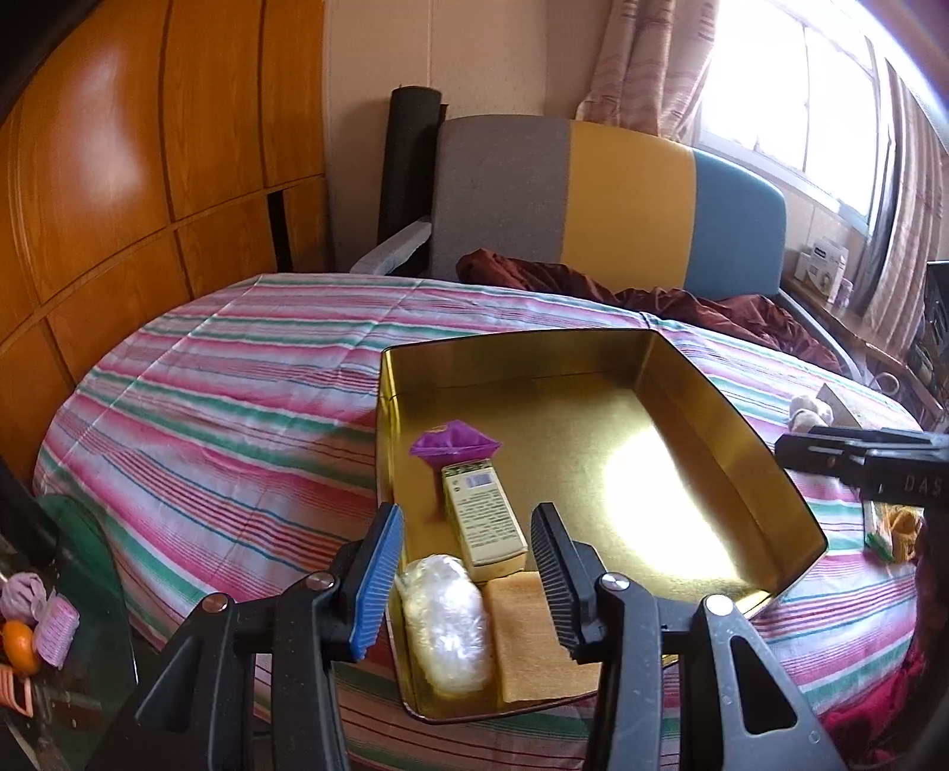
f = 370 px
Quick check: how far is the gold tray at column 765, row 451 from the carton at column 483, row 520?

22.2 cm

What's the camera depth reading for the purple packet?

23.4 cm

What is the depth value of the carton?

19.4 cm

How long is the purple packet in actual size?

4.8 cm

